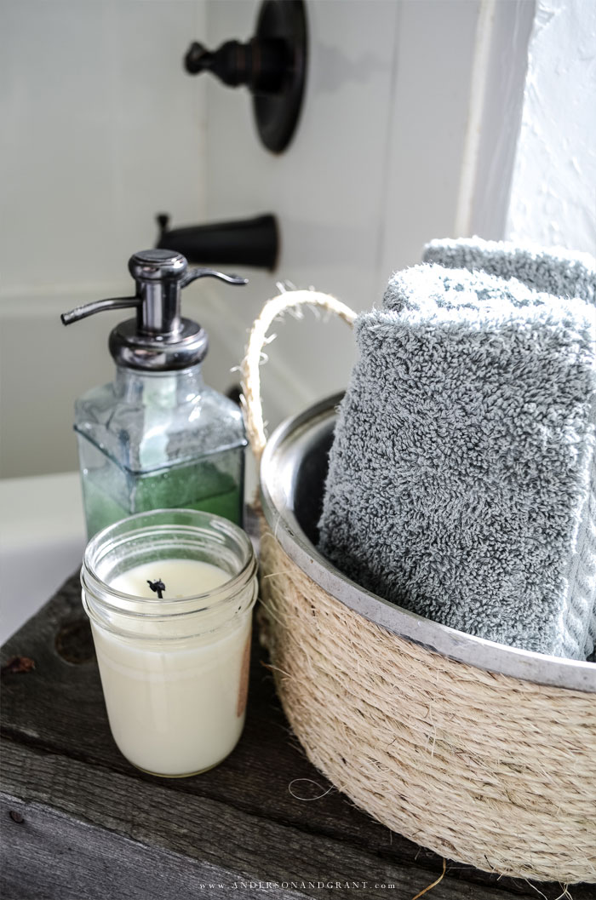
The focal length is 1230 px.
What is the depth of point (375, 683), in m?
0.471
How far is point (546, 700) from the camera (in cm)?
43.7
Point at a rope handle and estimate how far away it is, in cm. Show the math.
Location: (256, 353)
Edges: (255, 458), (305, 290)
Span in pixels = sqrt((305 - 255)^2 + (458 - 290)^2) = 175 px
Actual span: about 7.7 cm
Depth = focal length * actual span / span in pixels = 1230 * 7.7 / 175 = 54.1 cm
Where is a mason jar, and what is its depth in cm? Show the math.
Location: (173, 635)
Edges: (166, 509), (178, 776)
Span in pixels = sqrt((178 - 166)^2 + (776 - 509)^2) = 267 px
Actual span: about 11.1 cm
Depth = focal length * actual span / span in pixels = 1230 * 11.1 / 267 = 51.1 cm
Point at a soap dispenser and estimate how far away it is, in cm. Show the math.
Location: (158, 409)
Edges: (153, 252), (161, 506)
Span in pixels = sqrt((161 - 153)^2 + (506 - 252)^2) = 254 px
Actual span: about 11.6 cm
Depth = focal length * actual span / span in pixels = 1230 * 11.6 / 254 = 56.2 cm
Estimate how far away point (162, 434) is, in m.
0.557
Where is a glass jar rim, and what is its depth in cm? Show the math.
Location: (155, 527)
Edges: (81, 569), (254, 556)
Span in pixels = sqrt((254 - 81)^2 + (569 - 556)^2) = 173 px
Actual span: about 7.2 cm
Depth = focal length * actual span / span in pixels = 1230 * 7.2 / 173 = 51.2 cm
